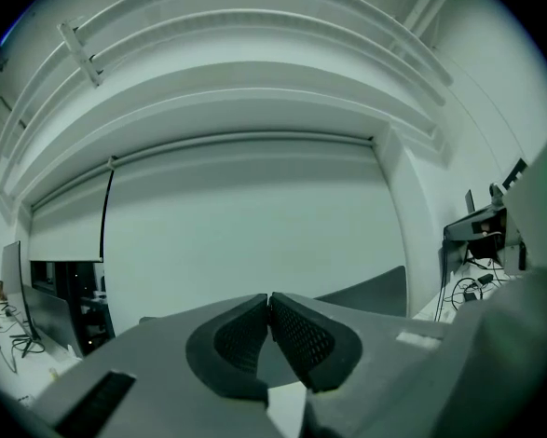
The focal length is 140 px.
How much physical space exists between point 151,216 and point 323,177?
0.877 meters

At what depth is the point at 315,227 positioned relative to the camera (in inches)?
24.90

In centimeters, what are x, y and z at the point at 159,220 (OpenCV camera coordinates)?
(-51.7, 0.4, 53.8)

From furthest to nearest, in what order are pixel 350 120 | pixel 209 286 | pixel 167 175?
pixel 350 120, pixel 167 175, pixel 209 286

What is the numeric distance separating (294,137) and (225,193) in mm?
494

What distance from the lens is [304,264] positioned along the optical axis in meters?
0.585

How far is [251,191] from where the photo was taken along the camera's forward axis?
631mm

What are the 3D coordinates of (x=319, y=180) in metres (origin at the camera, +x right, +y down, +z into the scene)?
(0.236, -0.201, 0.700)

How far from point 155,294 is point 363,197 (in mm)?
1156

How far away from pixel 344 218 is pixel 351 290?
0.423 meters

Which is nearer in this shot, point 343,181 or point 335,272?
point 335,272

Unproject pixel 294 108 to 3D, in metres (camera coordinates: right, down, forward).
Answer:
(0.109, -0.556, 0.603)

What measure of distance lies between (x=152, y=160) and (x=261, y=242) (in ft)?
2.449

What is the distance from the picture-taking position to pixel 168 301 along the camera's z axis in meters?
0.462

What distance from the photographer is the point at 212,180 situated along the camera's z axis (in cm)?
61.9

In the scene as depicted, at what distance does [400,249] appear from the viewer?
2.243 feet

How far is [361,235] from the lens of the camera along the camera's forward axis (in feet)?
2.165

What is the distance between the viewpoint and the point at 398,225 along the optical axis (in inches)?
28.40

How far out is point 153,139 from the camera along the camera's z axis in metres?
0.563

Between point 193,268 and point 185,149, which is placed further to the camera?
point 185,149

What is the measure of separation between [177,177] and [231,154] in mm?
294

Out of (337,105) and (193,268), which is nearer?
(193,268)

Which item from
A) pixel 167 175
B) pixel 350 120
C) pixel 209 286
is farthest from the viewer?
pixel 350 120
